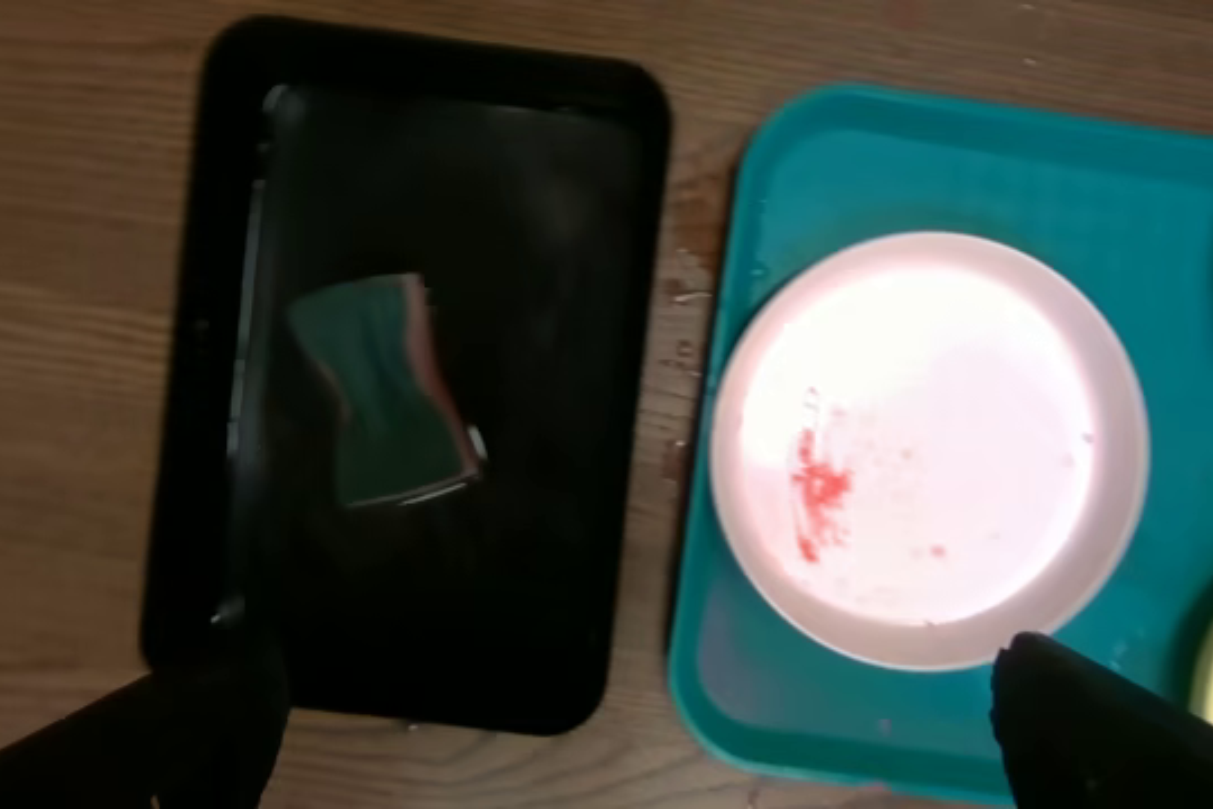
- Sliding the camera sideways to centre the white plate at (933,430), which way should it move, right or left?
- Right.
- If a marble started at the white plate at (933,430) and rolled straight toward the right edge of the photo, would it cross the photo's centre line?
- No.
